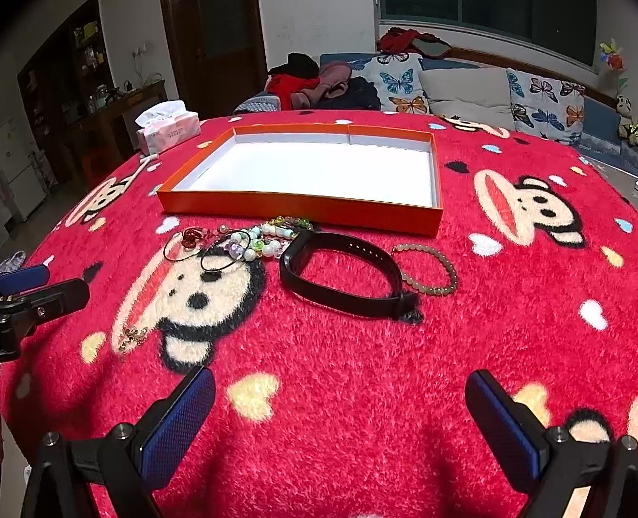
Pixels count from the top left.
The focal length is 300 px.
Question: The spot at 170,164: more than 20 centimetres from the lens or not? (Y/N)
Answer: Y

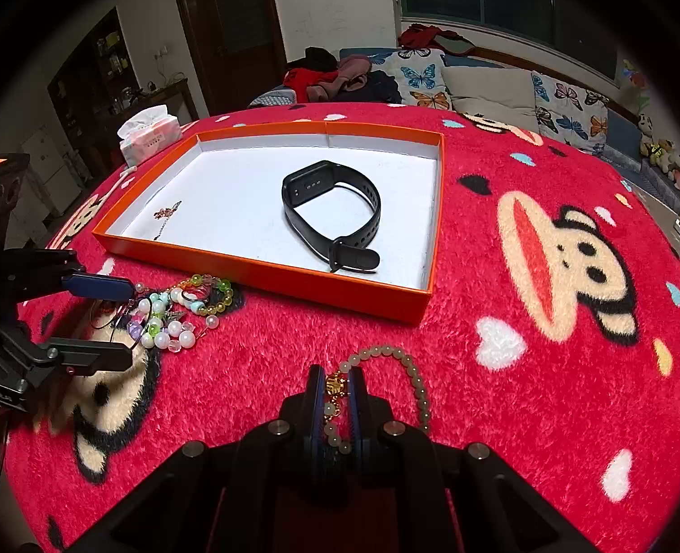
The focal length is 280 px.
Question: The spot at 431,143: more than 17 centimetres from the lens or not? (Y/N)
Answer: Y

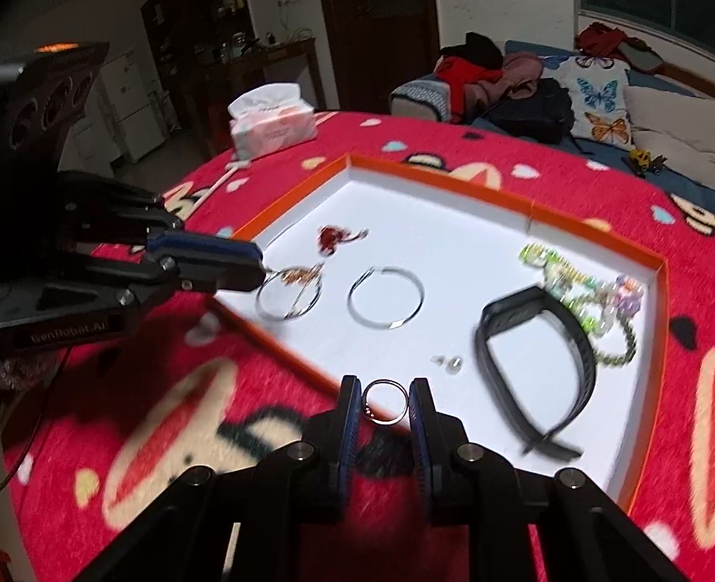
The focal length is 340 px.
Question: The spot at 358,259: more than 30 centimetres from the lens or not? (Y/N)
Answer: N

